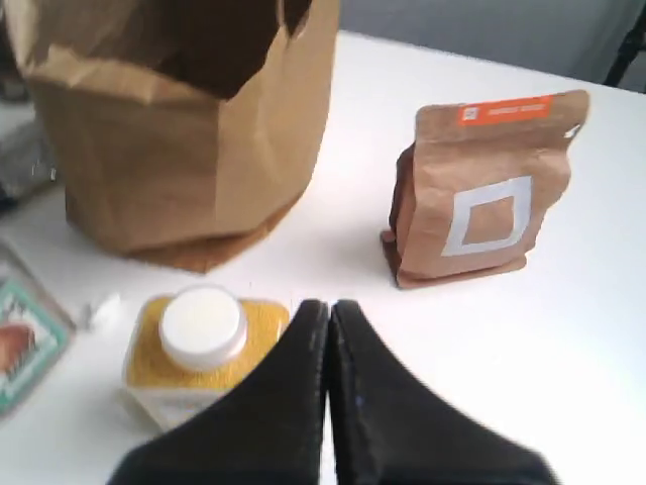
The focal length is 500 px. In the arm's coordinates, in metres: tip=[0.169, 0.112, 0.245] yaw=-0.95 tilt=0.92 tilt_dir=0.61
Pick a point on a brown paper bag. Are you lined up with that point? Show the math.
Brown paper bag: pixel (482, 172)
Going straight down, the gripper lands at: (307, 479)
Offset right in the image ~ 0.122 m
Offset up in the image ~ 0.188 m
Image right, in the arm's axes = (cos(yaw), sin(yaw)) = (cos(-0.95), sin(-0.95)) = (0.582, -0.813)
Image up, in the arm's axes = (-sin(yaw), cos(yaw)) = (0.813, 0.582)
Move = offset right * image right + offset up * image up = 0.122 * (0.582, -0.813) + 0.188 * (0.813, 0.582) = (0.224, 0.010) m
New position = tip + move = (0.169, 0.112) + (0.224, 0.010) = (0.393, 0.122) m
Length of the move = sqrt(0.224**2 + 0.010**2) = 0.224 m
Lined up (within 0.02 m)? 0.224 >= 0.02, so no
